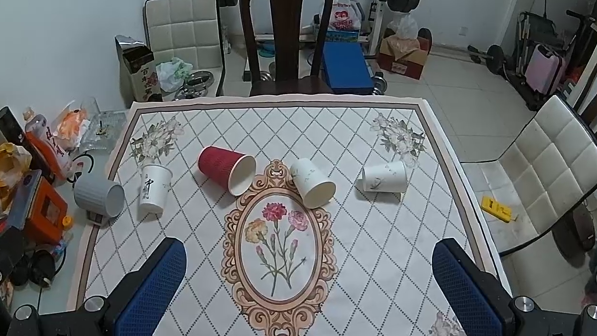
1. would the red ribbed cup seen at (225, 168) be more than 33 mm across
Yes
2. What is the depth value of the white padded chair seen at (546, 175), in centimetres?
88 cm
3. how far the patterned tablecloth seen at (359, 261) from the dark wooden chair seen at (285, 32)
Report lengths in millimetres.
1119 mm
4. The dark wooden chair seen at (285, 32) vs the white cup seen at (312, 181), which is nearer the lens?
The white cup
